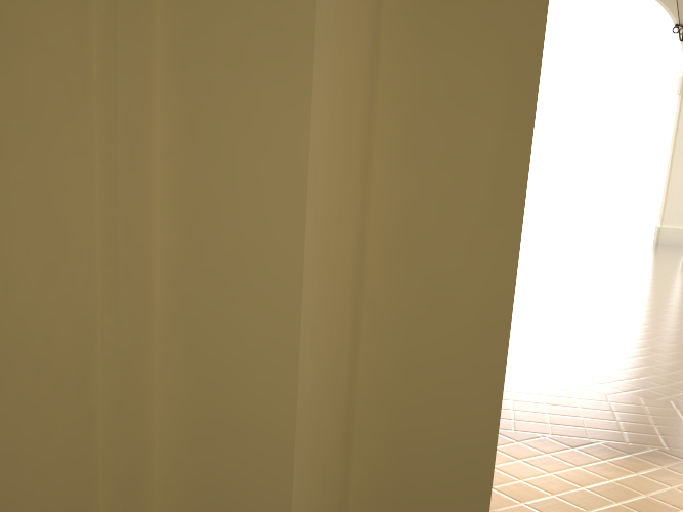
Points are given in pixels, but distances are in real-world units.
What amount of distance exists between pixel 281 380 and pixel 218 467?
0.80ft

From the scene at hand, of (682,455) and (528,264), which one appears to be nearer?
(682,455)

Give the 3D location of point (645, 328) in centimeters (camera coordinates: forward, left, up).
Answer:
(1206, -403, -97)

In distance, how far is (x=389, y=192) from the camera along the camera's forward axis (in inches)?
108

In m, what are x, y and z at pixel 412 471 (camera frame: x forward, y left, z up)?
(2.84, -0.23, -0.69)

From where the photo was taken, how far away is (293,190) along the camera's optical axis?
1.78 m

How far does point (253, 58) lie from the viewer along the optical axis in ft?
5.77

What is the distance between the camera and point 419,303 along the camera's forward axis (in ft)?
9.09

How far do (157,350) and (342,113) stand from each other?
0.69m

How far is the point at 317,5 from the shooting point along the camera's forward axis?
1.74m

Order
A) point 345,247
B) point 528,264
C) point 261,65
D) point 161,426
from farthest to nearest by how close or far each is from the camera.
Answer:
point 528,264, point 345,247, point 161,426, point 261,65

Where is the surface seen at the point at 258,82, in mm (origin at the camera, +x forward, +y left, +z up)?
(1762, 158, 323)

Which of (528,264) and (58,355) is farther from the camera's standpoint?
(528,264)

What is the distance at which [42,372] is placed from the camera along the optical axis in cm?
143

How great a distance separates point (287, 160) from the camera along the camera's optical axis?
5.81ft

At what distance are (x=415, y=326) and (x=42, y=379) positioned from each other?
5.00 ft

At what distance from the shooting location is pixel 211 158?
1.79 metres

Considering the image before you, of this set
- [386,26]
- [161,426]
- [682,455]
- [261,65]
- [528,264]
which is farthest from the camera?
[528,264]

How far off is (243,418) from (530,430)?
19.3 feet

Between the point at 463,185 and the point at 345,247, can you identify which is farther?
the point at 463,185

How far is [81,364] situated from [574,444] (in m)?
6.09

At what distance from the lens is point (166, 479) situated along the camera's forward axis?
74.7 inches

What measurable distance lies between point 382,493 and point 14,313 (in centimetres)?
178
